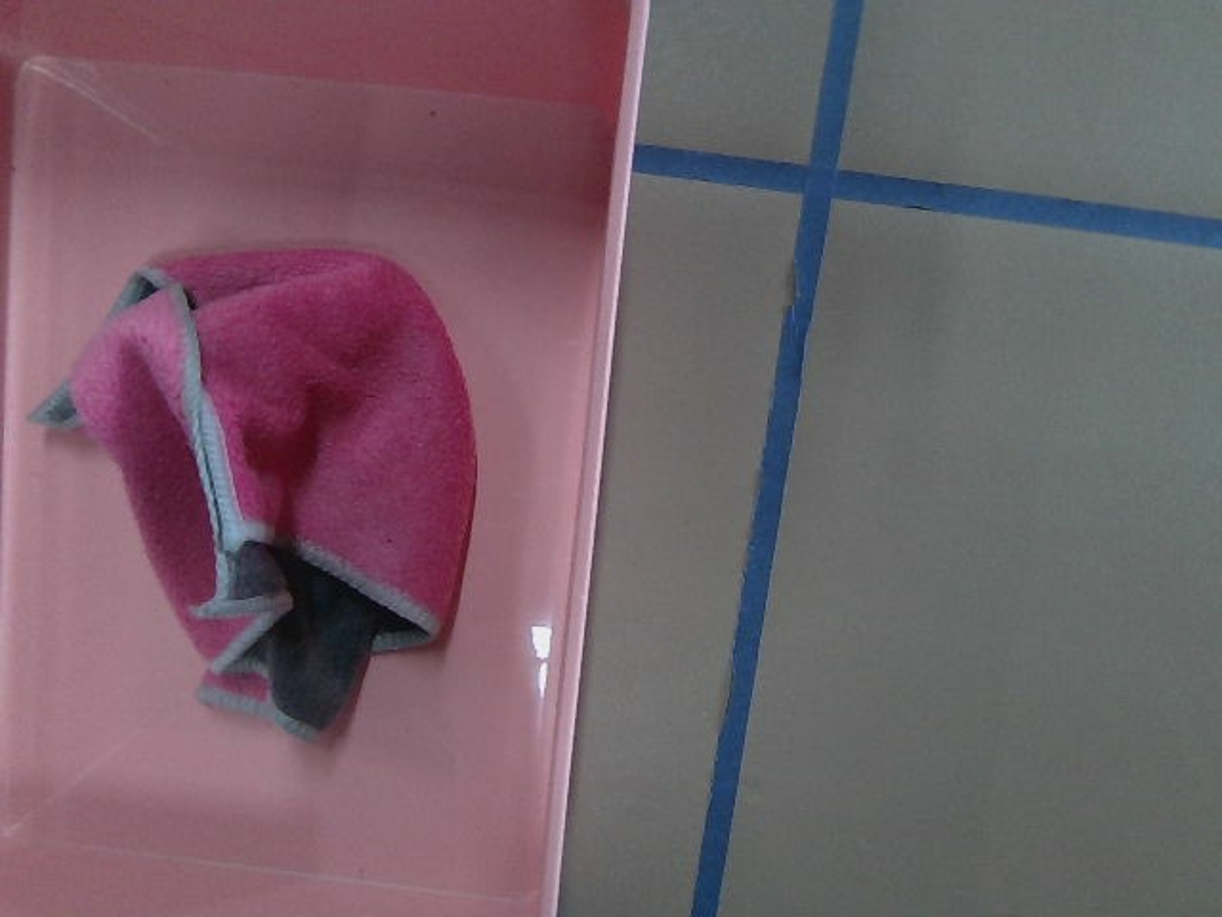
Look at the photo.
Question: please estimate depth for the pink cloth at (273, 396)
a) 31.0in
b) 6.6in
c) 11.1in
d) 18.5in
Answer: c

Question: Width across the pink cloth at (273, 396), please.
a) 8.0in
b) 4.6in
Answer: b

